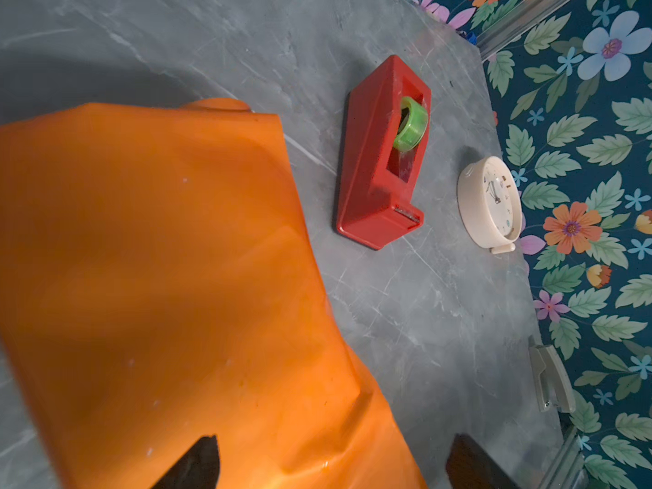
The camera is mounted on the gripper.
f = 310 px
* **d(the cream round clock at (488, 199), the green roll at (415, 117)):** 221 mm
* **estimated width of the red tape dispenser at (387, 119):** 77 mm
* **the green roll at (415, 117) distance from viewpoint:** 271 mm
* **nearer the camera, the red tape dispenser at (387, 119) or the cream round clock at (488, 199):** the red tape dispenser
